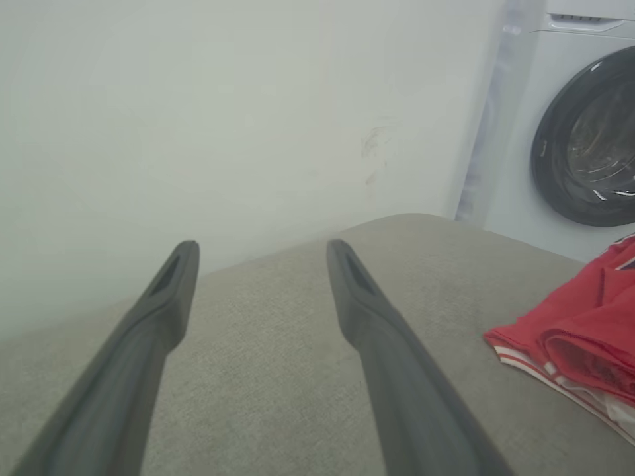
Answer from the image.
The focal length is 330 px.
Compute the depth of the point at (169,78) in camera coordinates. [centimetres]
41.9 cm
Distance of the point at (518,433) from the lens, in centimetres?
23.0 cm
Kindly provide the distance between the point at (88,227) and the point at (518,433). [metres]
0.502 m
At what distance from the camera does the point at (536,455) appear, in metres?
0.218 m
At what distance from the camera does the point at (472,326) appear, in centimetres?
32.7 cm
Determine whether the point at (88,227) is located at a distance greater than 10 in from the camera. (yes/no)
Yes
